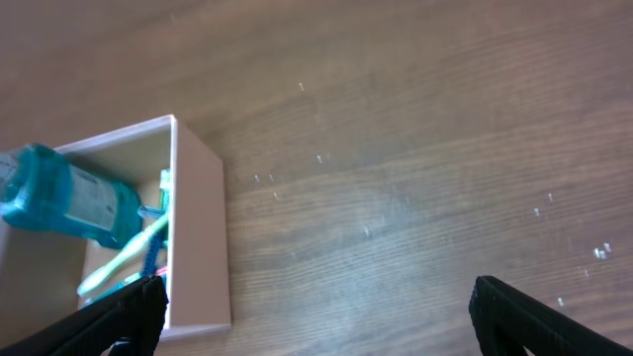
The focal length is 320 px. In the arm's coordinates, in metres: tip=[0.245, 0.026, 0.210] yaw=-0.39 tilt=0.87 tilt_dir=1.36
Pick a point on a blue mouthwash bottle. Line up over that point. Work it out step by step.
Blue mouthwash bottle: at (60, 199)
Spot straight below the gripper: (364, 312)
Gap right in the picture ≈ -0.261 m
Gap up in the picture ≈ 0.091 m
Picture right, in the arm's axes = (cos(yaw), sin(yaw)) = (cos(-0.39), sin(-0.39)) = (0.925, -0.380)
Picture up, in the arm's axes = (-sin(yaw), cos(yaw)) = (0.380, 0.925)
Move = gap right × picture right + gap up × picture up = -0.261 × (0.925, -0.380) + 0.091 × (0.380, 0.925) = (-0.207, 0.183) m
New position = tip + move = (0.245, 0.026) + (-0.207, 0.183) = (0.038, 0.209) m
Length of the move = √((-0.207)² + 0.183²) = 0.276 m
Lined up before moving (within 0.02 m)? 0.276 ≥ 0.02, so no
